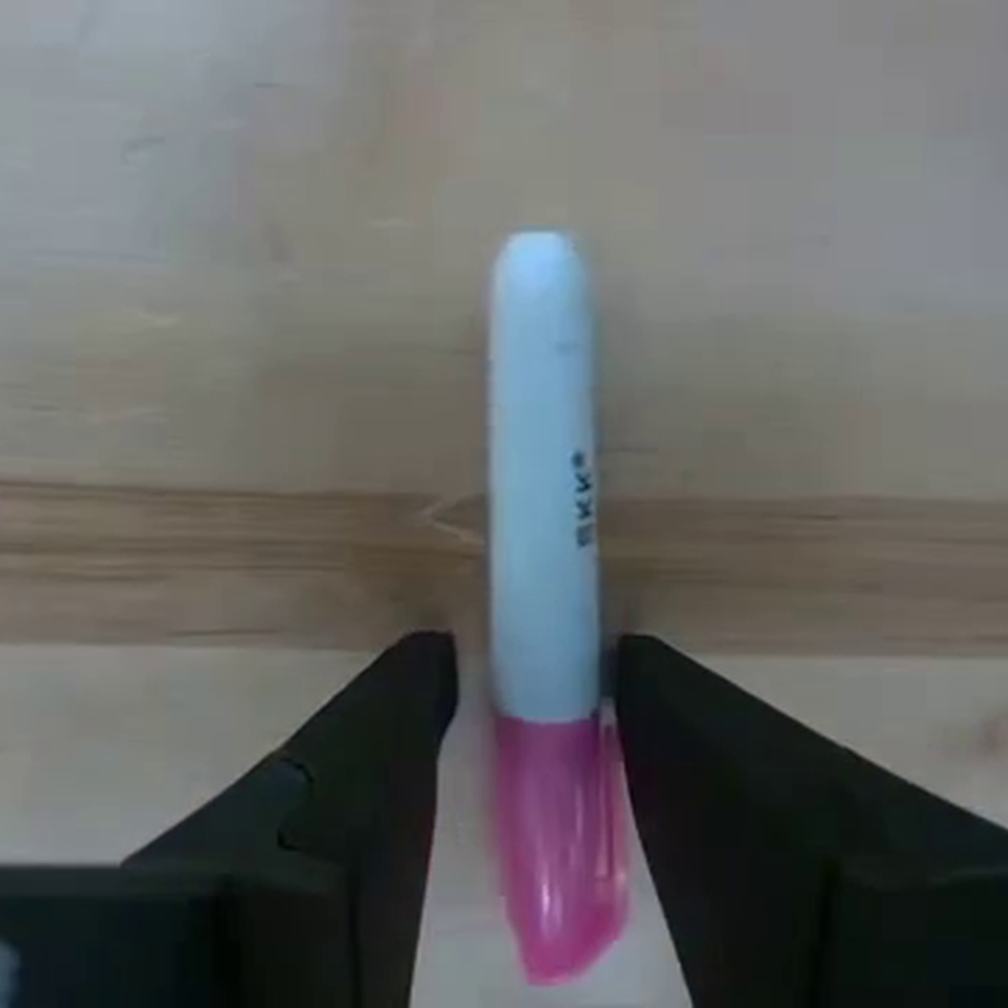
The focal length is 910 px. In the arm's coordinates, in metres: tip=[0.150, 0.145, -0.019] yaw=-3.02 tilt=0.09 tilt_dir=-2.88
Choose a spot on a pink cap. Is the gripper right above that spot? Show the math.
Pink cap: at (558, 847)
Going straight down, the gripper lands at: (524, 663)
Gap right in the picture ≈ 0.003 m
Gap up in the picture ≈ -0.018 m
Picture right, in the arm's axes = (cos(yaw), sin(yaw)) = (cos(-3.02), sin(-3.02)) = (-0.993, -0.121)
Picture up, in the arm's axes = (-sin(yaw), cos(yaw)) = (0.121, -0.993)
Move = gap right × picture right + gap up × picture up = 0.003 × (-0.993, -0.121) + (-0.018) × (0.121, -0.993) = (-0.005, 0.018) m
New position = tip + move = (0.150, 0.145) + (-0.005, 0.018) = (0.145, 0.163) m
Length of the move = √((-0.005)² + 0.018²) = 0.019 m
Lined up (within 0.02 m)? 0.019 < 0.02, so yes
